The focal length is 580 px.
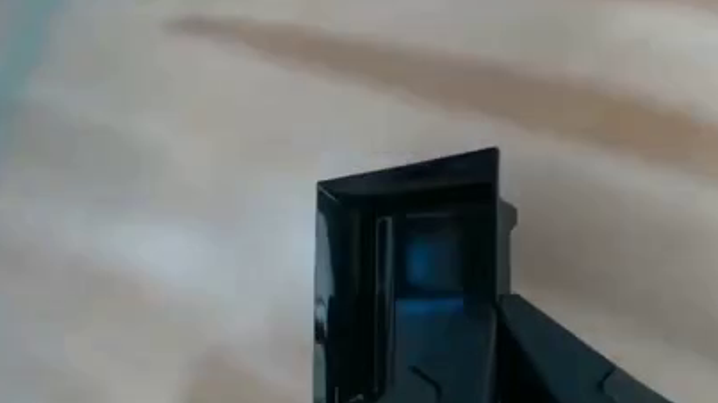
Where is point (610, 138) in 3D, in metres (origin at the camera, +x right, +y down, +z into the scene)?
(0.068, -0.017, 0.149)

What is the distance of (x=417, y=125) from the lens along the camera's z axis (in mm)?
177

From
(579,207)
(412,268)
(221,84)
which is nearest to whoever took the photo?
(412,268)

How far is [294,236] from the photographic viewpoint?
192 mm

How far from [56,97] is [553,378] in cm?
25.1

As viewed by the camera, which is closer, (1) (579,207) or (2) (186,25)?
(1) (579,207)

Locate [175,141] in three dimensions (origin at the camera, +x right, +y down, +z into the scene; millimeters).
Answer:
(-66, -22, 223)

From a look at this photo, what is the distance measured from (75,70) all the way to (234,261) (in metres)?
0.118

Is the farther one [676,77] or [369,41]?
[369,41]

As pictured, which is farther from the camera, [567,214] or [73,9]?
[73,9]

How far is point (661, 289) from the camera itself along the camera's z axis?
0.446ft

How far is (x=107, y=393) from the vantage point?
0.217 metres

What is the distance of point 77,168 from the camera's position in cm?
24.6

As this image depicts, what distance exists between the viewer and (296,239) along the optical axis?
19.1cm

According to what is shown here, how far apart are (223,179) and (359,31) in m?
0.069

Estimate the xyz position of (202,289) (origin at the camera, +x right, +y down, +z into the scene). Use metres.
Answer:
(-0.052, 0.030, 0.206)

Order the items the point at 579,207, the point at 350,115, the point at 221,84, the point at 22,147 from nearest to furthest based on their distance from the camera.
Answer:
the point at 579,207
the point at 350,115
the point at 221,84
the point at 22,147

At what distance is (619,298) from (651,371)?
0.064 ft

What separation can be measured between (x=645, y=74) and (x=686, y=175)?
0.099 ft

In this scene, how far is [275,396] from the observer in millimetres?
184

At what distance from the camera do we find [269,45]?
0.691 ft

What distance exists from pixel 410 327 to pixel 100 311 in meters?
0.146

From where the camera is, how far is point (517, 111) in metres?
0.163
